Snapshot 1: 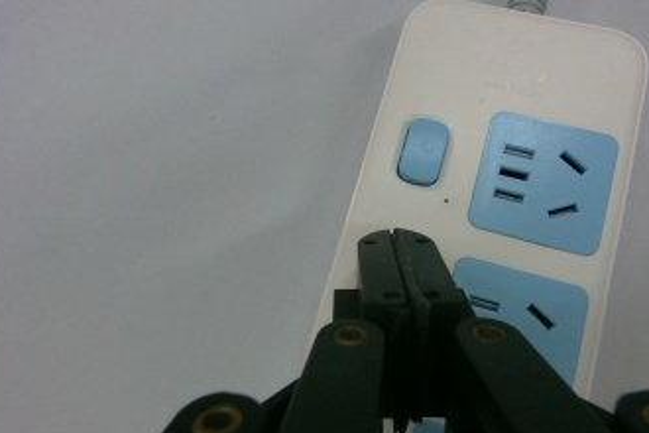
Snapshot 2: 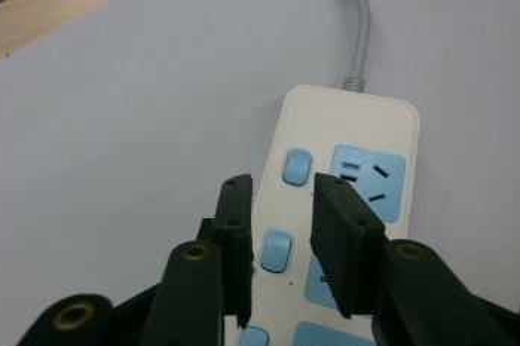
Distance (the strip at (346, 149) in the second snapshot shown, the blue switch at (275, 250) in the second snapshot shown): 6 centimetres
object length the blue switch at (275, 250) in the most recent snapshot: 2 centimetres
